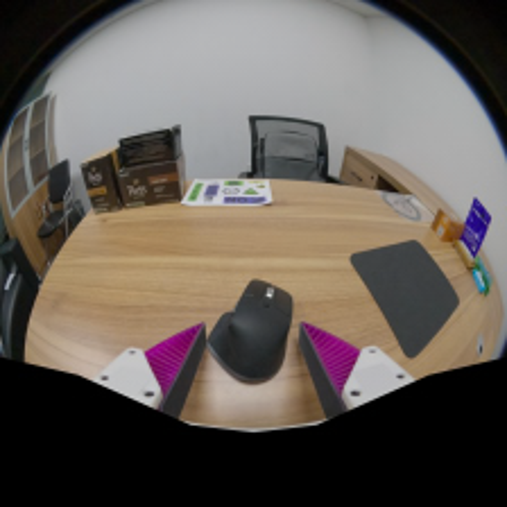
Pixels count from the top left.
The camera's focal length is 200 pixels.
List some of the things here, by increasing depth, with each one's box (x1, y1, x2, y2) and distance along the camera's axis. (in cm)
- black computer mouse: [208, 281, 292, 383], 16.6 cm
- dark brown box: [81, 149, 122, 213], 30.8 cm
- dark brown box: [118, 154, 186, 208], 36.8 cm
- sticker sheet: [181, 179, 272, 206], 45.3 cm
- sticker sheet: [378, 190, 435, 222], 49.8 cm
- black office chair: [240, 115, 340, 183], 80.3 cm
- wooden cabinet: [340, 147, 457, 215], 98.2 cm

